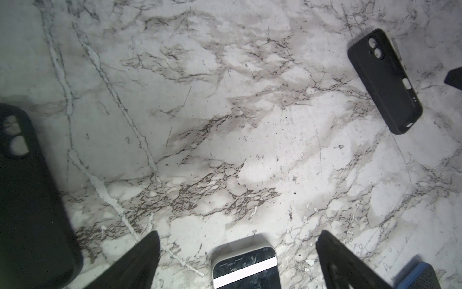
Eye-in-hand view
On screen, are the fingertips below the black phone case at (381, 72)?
Yes.

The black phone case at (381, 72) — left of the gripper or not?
No

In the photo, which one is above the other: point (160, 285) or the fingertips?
The fingertips appear above point (160, 285) in the photo.

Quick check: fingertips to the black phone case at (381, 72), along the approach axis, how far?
To be level with the black phone case at (381, 72), the gripper must still advance 0.217 meters.

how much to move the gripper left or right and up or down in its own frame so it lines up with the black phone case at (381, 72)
The alignment correction needed for the black phone case at (381, 72) in gripper coordinates is 0.233 meters right and 0.073 meters up.

